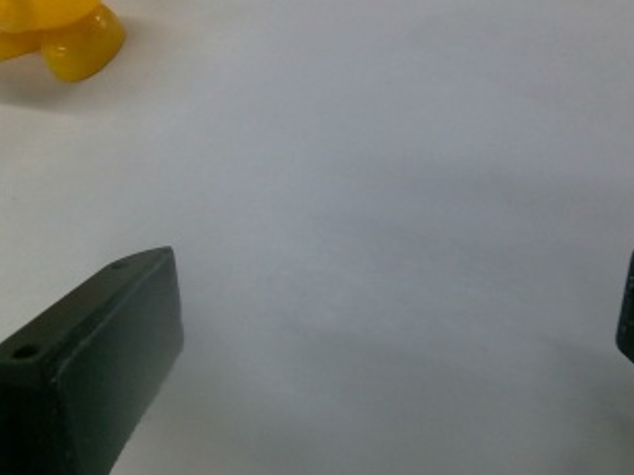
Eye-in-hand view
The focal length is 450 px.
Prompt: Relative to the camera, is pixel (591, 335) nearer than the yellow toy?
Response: yes

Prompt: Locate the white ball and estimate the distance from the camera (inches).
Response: white ball not found

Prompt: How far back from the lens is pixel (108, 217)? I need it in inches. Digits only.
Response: 6.7

